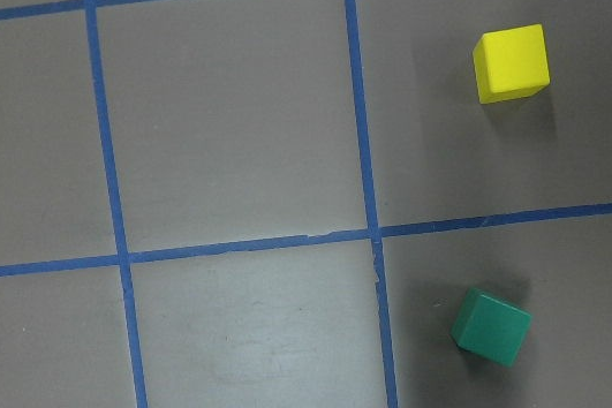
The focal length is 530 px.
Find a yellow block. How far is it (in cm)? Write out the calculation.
Pixel: (513, 62)
Edges: (473, 70), (547, 58)
Apparent size = √((547 − 473)² + (70 − 58)²) = 75 px
Real size ≈ 6.5 cm
Distance = focal length × real size ÷ apparent size = 530 × 6.5 ÷ 75 = 45.9 cm
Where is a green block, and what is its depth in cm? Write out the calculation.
Pixel: (492, 326)
Edges: (457, 313), (524, 341)
Apparent size = √((524 − 457)² + (341 − 313)²) = 73 px
Real size ≈ 6.3 cm
Distance = focal length × real size ÷ apparent size = 530 × 6.3 ÷ 73 = 45.7 cm
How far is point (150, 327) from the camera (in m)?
0.518
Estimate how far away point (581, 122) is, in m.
0.496
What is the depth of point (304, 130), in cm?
50.3
